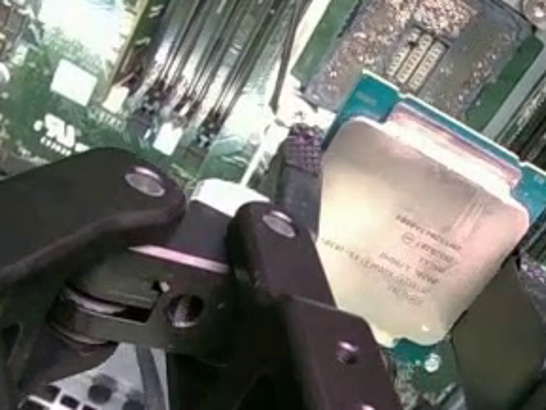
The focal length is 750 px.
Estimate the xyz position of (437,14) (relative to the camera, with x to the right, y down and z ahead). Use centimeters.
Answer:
(5.2, -6.0, 24.0)

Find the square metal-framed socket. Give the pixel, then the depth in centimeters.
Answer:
(433, 12), 24.0 centimeters

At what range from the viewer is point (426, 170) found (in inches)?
5.54

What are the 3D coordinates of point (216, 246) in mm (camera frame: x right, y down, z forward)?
(-8, 6, 110)

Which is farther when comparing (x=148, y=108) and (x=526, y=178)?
(x=148, y=108)

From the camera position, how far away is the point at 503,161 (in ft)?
0.468

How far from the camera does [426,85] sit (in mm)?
250

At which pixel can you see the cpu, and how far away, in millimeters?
(418, 229), 146 millimeters

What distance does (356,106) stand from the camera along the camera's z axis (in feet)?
0.461

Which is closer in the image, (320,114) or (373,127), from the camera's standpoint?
(373,127)

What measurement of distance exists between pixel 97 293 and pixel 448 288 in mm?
78

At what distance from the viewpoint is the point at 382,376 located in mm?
83

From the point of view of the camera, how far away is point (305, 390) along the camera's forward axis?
7.6 cm

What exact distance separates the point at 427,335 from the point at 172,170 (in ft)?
0.475

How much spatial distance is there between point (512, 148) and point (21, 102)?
0.561 ft

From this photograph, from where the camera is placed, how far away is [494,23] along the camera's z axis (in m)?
0.238

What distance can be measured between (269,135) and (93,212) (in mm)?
171

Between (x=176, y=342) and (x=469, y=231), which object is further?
(x=469, y=231)

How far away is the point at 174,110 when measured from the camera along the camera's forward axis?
0.259m
